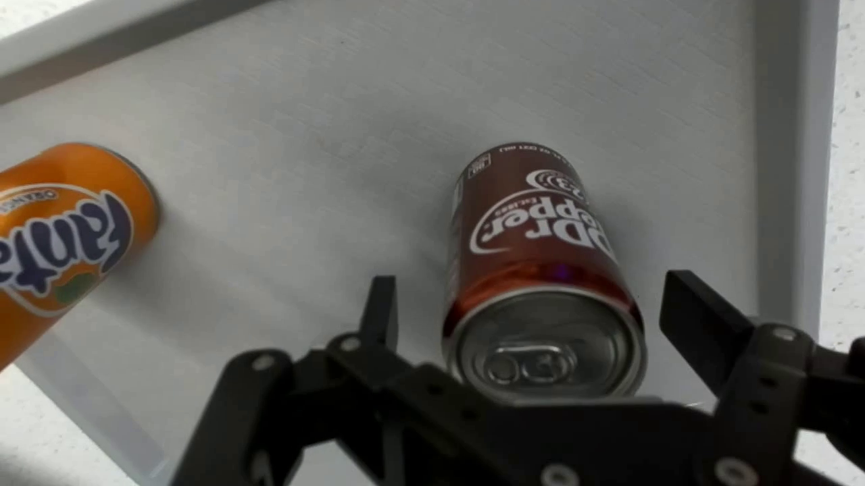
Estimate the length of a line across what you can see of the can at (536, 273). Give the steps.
Physical size ≈ 4.8 cm
Endpoints: (447, 279), (618, 268)
Size in pixels = √((618 - 447)² + (279 - 268)²) = 171 px
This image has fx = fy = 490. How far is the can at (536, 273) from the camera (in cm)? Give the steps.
Distance from the camera = focal length × physical size / size in pixels = 490 × 4.8 / 171 = 13.8 cm
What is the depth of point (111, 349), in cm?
29.0
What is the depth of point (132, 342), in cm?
28.6
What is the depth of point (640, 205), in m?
0.22
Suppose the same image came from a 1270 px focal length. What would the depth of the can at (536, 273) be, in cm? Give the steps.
Distance from the camera = focal length × physical size / size in pixels = 1270 × 4.8 / 171 = 35.6 cm
